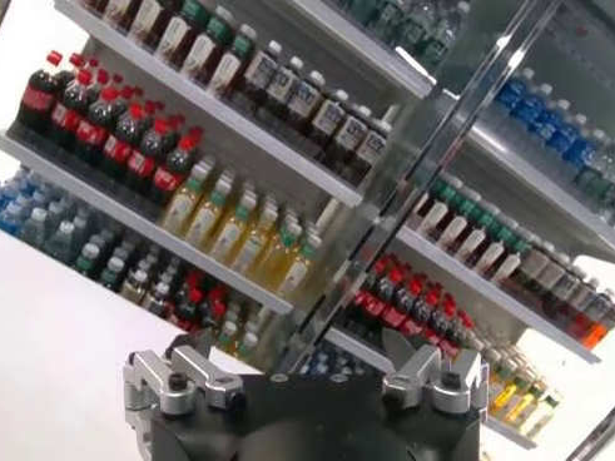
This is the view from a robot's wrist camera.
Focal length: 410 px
depth reading for the surface at x=197, y=209 (centimetres)	107.5
the surface at x=102, y=295 depth (from camera) (centimetres)	53.1
camera proximity the surface at x=152, y=135 vs the surface at x=444, y=333	surface at x=152, y=135
